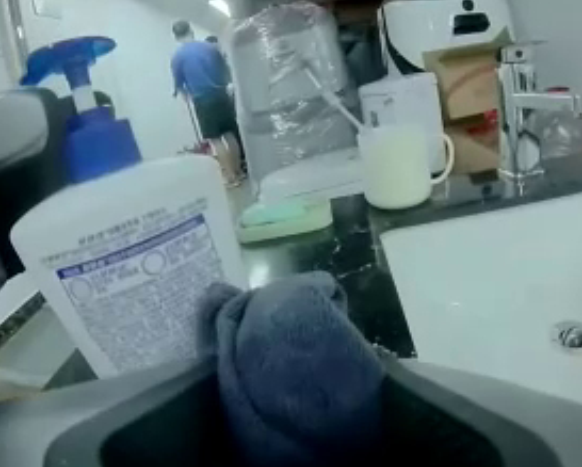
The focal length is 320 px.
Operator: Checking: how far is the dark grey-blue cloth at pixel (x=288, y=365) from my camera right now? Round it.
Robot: roughly 9 cm
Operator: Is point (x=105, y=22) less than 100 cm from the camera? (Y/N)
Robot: N
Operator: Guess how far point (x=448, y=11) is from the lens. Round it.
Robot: roughly 98 cm
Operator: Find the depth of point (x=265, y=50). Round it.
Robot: roughly 123 cm
